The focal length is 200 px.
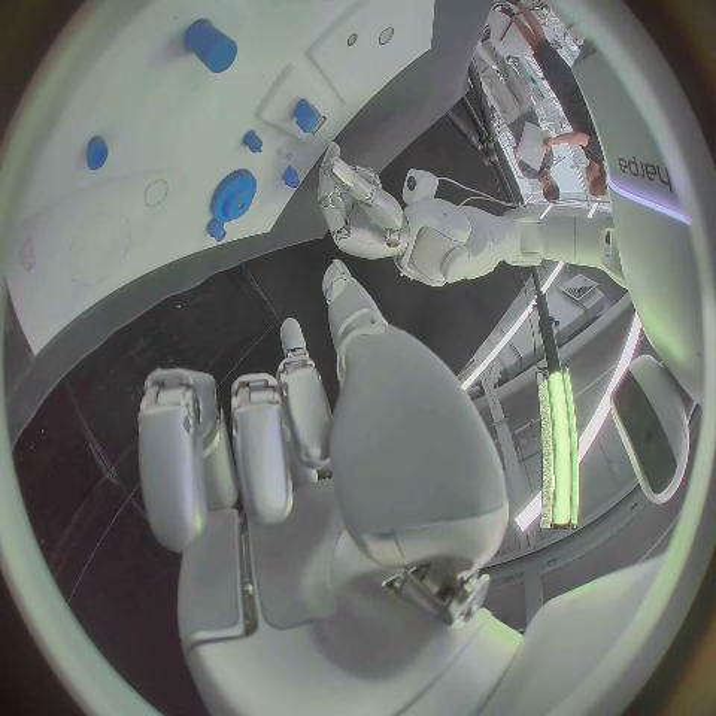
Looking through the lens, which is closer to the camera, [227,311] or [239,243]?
[239,243]

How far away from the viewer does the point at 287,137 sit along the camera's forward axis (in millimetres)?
184

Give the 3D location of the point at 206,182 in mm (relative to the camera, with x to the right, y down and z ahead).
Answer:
(-149, -144, 144)

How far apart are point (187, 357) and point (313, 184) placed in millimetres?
637

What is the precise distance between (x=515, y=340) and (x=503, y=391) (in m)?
0.650

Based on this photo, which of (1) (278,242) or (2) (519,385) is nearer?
(1) (278,242)

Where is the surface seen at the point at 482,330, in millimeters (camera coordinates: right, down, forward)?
(882, -146, 1178)

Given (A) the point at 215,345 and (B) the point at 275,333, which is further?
(B) the point at 275,333

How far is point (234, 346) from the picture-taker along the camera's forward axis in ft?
2.368

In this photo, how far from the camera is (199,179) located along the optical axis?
133 millimetres

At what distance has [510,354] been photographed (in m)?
2.507

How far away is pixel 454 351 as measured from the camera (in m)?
1.177

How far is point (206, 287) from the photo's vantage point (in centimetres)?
66.3

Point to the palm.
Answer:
(404,449)

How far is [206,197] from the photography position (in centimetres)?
16.0

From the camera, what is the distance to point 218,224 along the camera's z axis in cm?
19.7

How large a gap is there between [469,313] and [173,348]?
1.489m

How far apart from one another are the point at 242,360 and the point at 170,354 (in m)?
0.281
